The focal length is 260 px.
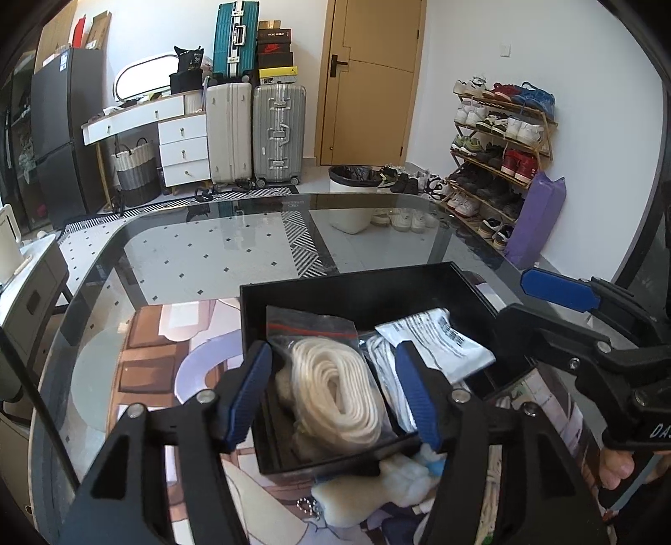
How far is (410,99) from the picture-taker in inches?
75.96

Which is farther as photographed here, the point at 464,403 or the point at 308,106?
the point at 308,106

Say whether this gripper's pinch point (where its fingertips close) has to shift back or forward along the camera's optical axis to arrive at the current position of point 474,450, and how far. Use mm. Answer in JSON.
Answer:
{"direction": "back", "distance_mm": 82}

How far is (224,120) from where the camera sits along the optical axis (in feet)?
4.285

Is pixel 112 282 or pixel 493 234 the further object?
pixel 493 234

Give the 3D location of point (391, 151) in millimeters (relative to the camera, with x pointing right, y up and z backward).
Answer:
(572, 1251, -2276)

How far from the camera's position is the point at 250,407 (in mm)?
81

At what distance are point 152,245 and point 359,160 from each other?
2.270 meters

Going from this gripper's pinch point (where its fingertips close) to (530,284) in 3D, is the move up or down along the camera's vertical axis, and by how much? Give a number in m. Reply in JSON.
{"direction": "up", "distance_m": 0.031}

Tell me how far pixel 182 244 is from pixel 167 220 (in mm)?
119

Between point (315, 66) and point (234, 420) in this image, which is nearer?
point (234, 420)

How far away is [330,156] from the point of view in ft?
7.078

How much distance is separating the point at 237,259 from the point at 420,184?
71.96 inches

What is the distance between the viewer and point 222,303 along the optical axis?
0.810 ft

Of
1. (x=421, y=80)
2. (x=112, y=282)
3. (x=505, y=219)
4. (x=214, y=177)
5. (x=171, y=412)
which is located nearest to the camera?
(x=171, y=412)

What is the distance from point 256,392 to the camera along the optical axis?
0.089 meters

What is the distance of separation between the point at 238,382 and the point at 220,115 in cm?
174.4

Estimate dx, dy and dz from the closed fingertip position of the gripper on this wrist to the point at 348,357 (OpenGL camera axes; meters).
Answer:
(0.010, -0.019, -0.038)

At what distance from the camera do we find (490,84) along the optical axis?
1043mm

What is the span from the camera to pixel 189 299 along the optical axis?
247mm

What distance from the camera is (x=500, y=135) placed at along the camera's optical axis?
1.036 meters

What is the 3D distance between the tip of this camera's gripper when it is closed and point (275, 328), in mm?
53

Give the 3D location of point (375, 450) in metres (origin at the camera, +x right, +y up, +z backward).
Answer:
(0.018, -0.074, -0.092)

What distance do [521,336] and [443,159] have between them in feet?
7.339

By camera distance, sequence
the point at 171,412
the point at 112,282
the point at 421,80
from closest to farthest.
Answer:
the point at 171,412, the point at 112,282, the point at 421,80

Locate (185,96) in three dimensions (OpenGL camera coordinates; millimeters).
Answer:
(-940, 1160, -1126)

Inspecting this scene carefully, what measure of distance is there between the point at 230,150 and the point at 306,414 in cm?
175.4
